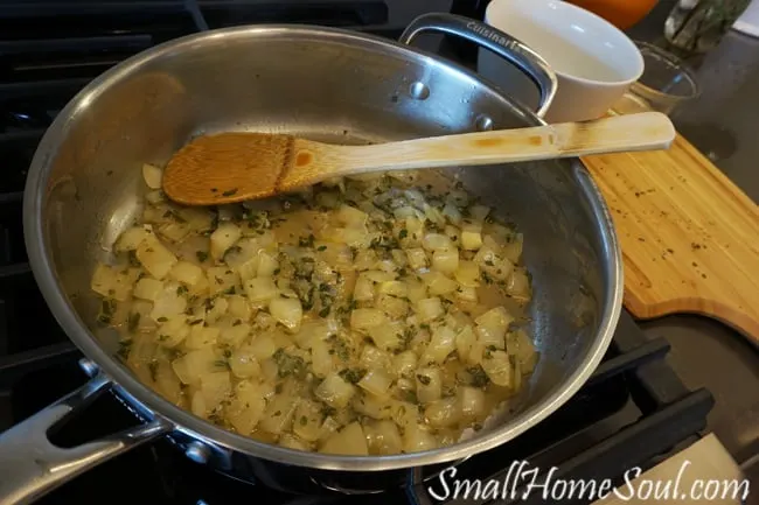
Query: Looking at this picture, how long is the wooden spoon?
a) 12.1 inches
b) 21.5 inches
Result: a
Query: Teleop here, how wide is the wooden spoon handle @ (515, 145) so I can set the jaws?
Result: 0.7 inches.
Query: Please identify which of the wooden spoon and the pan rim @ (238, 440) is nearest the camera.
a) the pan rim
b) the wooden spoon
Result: a
